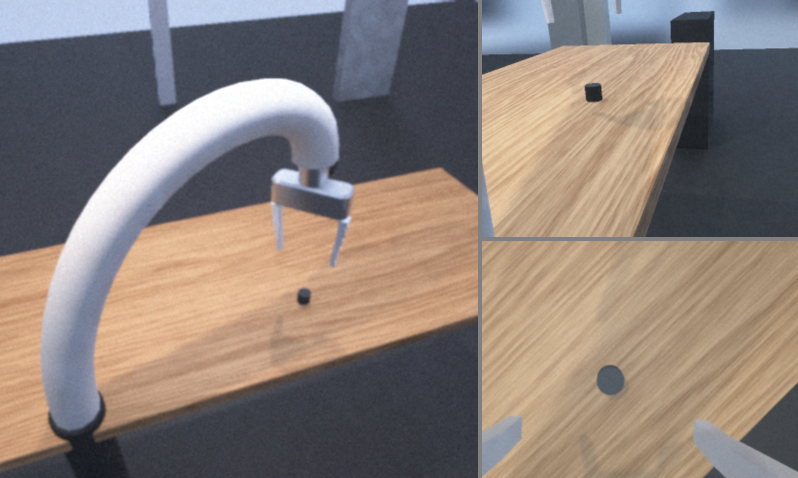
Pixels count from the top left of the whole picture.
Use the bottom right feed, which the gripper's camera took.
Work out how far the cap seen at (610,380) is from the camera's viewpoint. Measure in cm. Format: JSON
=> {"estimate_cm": 26.4}
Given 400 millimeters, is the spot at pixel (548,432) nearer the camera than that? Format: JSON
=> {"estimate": true}
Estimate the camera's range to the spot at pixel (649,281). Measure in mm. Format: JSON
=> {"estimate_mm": 287}
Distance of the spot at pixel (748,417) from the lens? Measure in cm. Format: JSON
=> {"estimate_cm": 31.4}
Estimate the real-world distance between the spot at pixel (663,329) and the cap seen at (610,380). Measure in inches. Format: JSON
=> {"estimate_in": 3.1}
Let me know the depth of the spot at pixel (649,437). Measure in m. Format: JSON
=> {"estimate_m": 0.301}
